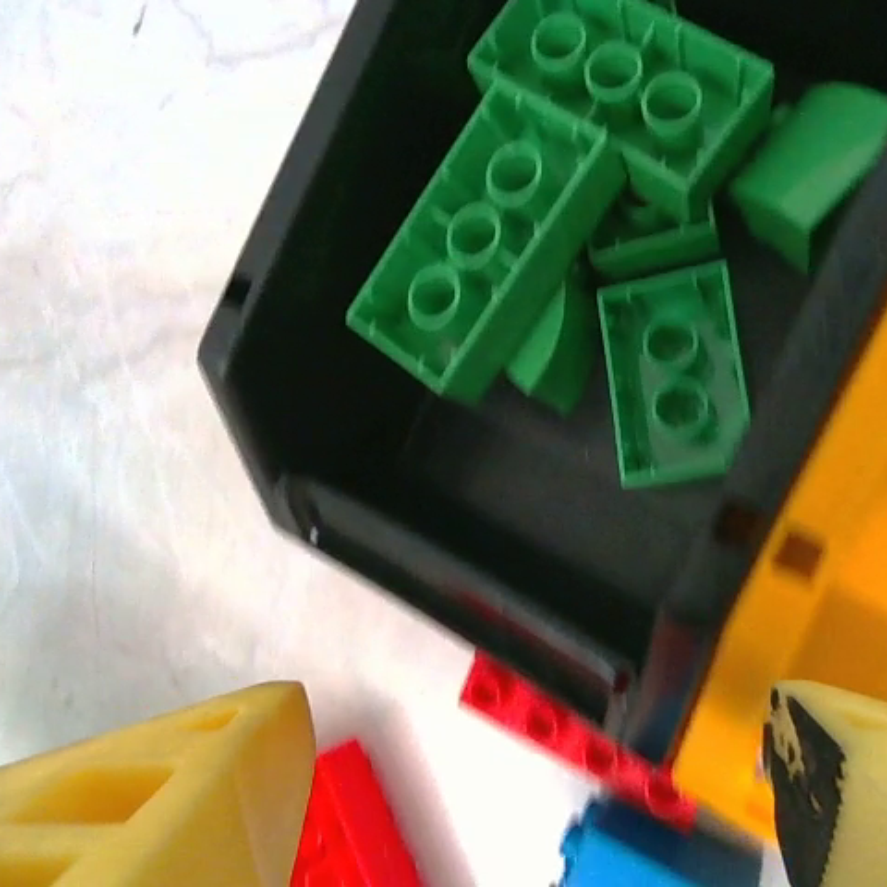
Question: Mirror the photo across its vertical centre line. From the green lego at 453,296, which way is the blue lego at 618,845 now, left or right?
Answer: Left

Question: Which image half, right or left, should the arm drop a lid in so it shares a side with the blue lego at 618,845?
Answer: Right

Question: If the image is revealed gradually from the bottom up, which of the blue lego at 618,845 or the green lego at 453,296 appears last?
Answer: The green lego

